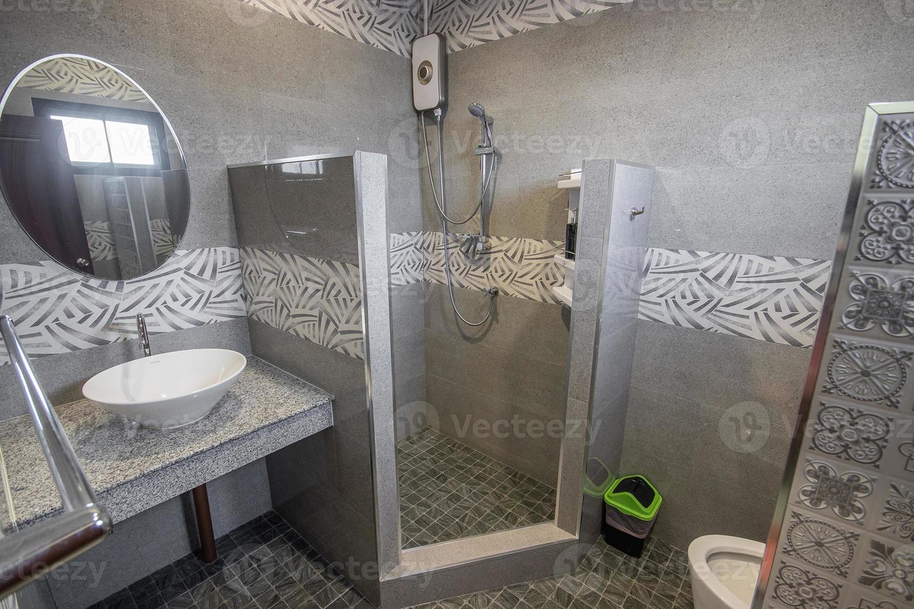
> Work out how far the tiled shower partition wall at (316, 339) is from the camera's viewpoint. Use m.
~1.75 m.
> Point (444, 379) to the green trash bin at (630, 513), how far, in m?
~1.14 m.
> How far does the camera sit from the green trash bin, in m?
~1.97 m.
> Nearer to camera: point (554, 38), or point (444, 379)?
Point (554, 38).
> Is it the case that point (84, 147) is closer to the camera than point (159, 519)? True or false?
True.
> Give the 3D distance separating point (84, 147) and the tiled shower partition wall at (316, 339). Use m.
~0.94 m.
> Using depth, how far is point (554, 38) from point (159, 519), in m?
~2.37 m.
